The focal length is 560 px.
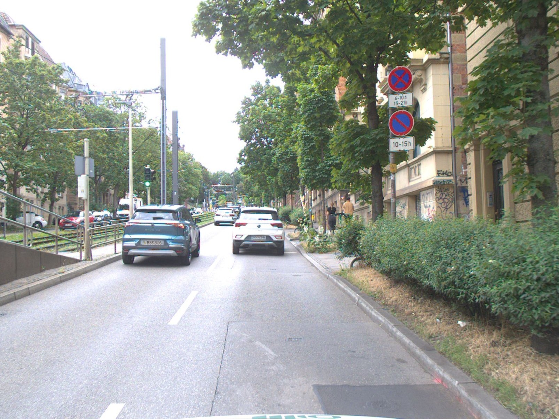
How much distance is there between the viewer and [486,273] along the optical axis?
5018 millimetres

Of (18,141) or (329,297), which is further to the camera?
(18,141)

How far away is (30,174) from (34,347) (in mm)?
43409

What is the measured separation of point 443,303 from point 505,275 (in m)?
2.80

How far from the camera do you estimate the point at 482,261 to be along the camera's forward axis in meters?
4.96

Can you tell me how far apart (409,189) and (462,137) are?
1466 cm

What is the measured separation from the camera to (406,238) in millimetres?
7106

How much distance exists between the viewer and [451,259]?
18.5ft

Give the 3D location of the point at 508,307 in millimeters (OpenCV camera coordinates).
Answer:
(1869, 762, 4645)

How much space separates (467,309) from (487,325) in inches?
9.8

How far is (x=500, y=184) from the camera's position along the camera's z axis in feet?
42.1

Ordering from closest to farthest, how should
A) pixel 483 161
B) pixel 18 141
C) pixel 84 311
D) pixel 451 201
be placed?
pixel 84 311, pixel 483 161, pixel 451 201, pixel 18 141

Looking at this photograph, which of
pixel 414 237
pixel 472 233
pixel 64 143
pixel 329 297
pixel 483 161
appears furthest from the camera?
pixel 64 143

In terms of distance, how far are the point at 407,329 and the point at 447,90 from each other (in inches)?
478

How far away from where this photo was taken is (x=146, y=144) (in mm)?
69562

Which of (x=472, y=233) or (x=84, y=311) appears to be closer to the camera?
(x=472, y=233)

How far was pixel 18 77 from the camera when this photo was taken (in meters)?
39.3

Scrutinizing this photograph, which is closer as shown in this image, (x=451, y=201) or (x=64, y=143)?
(x=451, y=201)

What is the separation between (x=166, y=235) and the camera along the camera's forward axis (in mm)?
13862

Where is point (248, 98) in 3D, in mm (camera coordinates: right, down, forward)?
(-2382, -8252, 43954)

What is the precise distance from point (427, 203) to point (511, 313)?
1371cm

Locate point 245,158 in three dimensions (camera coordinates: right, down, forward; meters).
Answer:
(-2.87, -4.01, 46.78)

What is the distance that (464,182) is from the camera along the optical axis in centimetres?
1711
